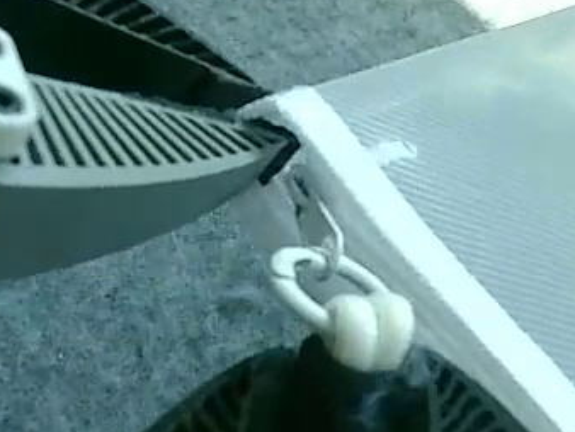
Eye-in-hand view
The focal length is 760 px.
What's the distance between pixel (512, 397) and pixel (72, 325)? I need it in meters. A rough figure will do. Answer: ~0.15 m
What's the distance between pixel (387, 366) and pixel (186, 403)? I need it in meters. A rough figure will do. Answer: ~0.03 m
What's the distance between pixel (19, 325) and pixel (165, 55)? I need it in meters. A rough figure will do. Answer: ~0.13 m
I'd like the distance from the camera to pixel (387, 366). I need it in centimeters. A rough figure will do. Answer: ~11 cm
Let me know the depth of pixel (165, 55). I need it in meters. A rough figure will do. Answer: ~0.15 m
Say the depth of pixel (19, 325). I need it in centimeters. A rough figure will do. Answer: ~25 cm
